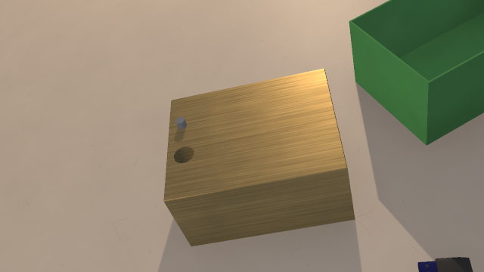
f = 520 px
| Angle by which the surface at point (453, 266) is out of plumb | 90 deg |
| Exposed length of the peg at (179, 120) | 7mm |
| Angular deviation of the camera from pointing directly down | 44 deg |
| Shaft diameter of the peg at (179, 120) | 7mm |
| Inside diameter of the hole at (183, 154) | 16mm |
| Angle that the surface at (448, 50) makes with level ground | 0 deg |
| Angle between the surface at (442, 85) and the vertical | 0 deg |
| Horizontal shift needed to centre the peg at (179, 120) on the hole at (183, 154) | 32mm |
